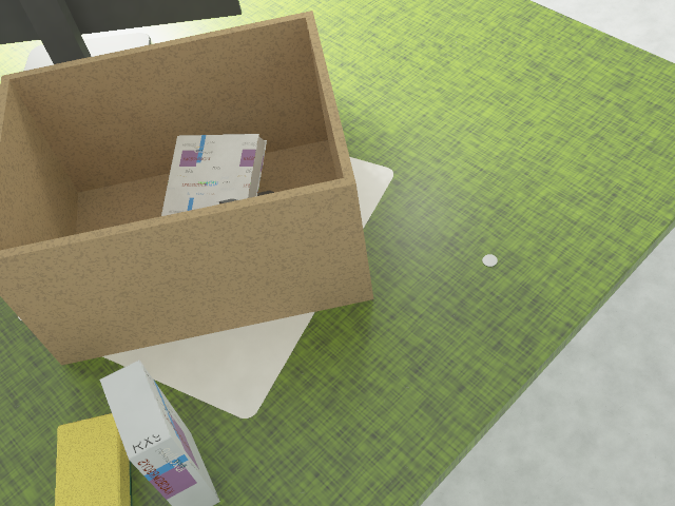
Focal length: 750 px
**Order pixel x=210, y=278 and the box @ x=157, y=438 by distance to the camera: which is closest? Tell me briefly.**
Pretty sure it's the box @ x=157, y=438.

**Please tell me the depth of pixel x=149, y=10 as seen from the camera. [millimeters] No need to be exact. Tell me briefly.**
About 1180 millimeters.

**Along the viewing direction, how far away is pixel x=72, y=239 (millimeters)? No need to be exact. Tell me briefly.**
It's about 771 millimeters away.

